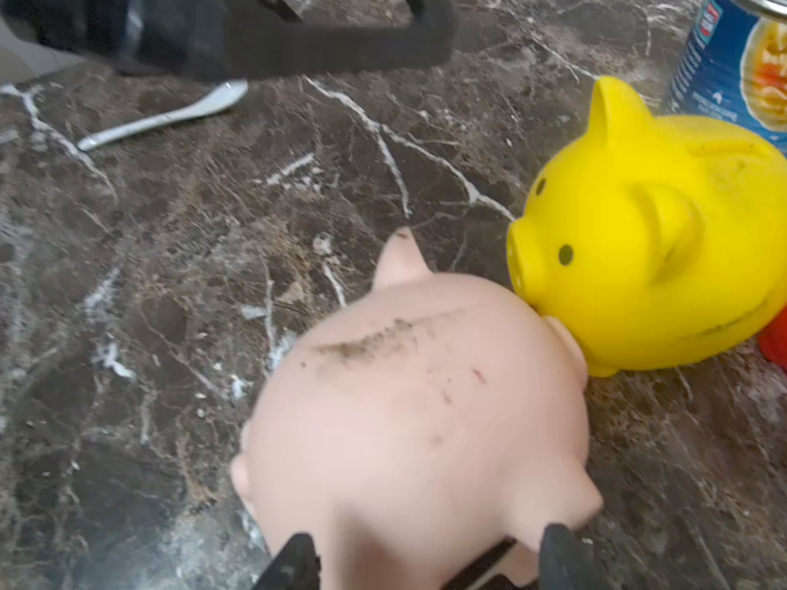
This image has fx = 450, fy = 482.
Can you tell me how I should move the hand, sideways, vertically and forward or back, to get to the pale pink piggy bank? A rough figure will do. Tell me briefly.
Go 0 inches left, 0 inches up and 1 inch forward.

